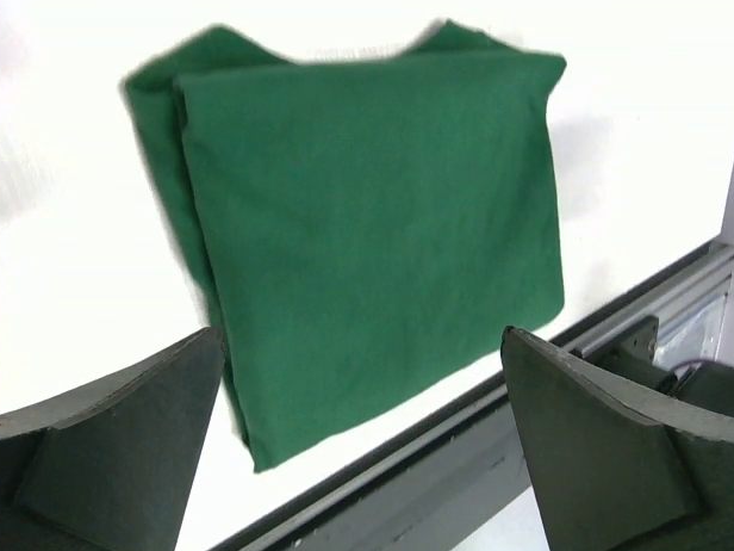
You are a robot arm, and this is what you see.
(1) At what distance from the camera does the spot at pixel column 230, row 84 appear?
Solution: Roughly 203 mm from the viewpoint.
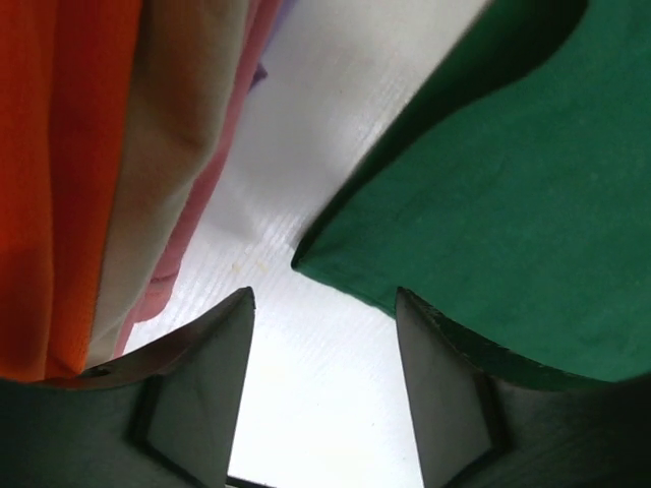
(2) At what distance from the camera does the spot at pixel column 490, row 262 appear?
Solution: Roughly 190 mm from the viewpoint.
